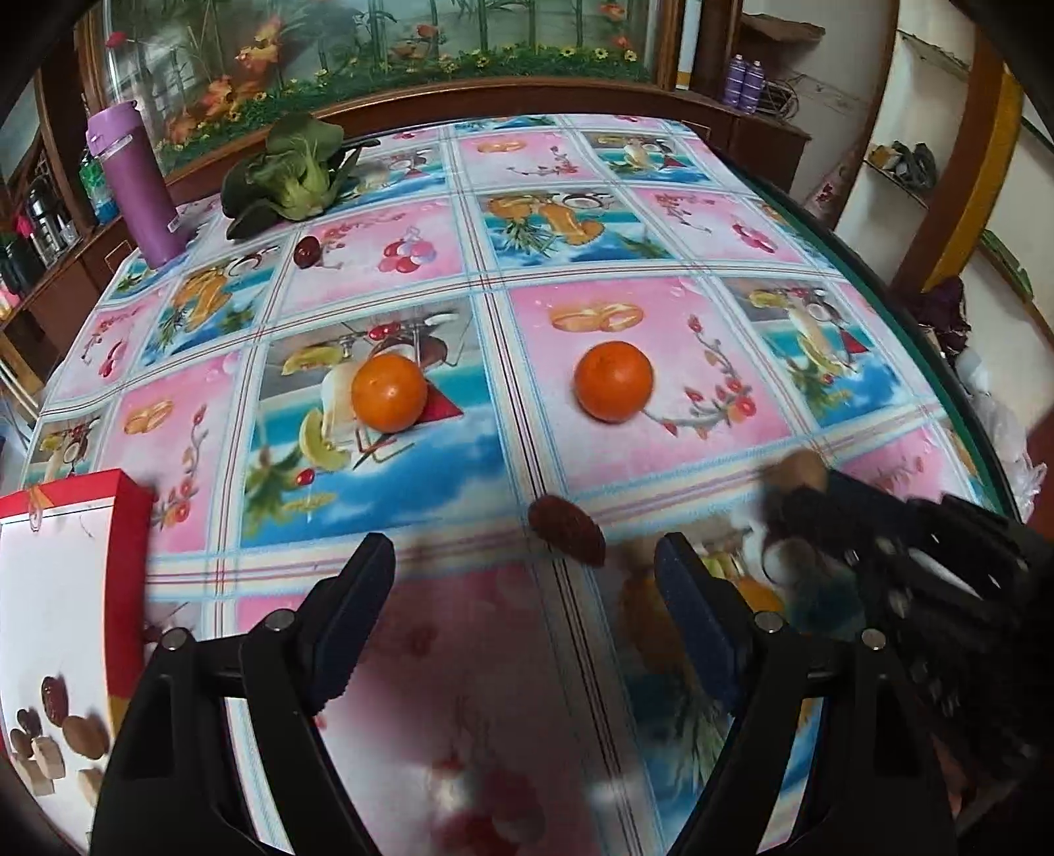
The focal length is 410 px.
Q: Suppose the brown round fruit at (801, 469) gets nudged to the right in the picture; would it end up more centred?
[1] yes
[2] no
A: 2
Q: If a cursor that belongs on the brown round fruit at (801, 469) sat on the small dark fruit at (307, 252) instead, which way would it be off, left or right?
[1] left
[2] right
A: 1
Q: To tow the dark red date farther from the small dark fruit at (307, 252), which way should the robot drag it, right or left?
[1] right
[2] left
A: 1
